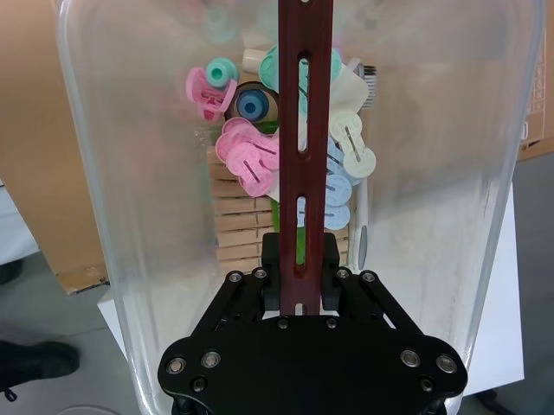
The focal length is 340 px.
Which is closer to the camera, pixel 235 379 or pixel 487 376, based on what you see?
pixel 235 379

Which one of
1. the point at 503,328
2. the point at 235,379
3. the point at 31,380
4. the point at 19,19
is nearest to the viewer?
the point at 235,379

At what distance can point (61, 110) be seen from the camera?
1.162ft

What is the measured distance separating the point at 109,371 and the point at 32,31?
41.08 inches

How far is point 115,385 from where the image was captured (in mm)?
1079

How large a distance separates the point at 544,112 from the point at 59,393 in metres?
1.410

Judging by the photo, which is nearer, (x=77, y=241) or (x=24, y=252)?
(x=77, y=241)

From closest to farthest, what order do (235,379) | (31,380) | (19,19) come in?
(235,379)
(19,19)
(31,380)

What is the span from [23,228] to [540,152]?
2.731ft

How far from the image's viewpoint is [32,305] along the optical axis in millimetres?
971

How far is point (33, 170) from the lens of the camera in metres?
0.371

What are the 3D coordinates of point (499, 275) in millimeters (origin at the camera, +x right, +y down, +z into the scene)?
(283, 85, 423)

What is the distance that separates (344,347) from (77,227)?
1.259 feet

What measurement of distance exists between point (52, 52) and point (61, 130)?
0.077 m

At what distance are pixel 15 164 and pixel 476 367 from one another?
633mm

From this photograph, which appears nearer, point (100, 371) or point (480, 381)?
point (480, 381)

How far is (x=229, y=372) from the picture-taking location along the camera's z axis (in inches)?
4.11

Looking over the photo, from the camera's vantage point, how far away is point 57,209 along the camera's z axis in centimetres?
38.7

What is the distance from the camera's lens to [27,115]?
35.3 cm

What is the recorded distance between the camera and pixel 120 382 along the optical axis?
1077mm

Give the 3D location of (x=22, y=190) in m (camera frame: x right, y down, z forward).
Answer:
(-0.282, -0.020, 0.376)

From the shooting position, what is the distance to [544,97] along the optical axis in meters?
0.392

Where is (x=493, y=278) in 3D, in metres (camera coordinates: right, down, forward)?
(0.276, 0.089, 0.425)
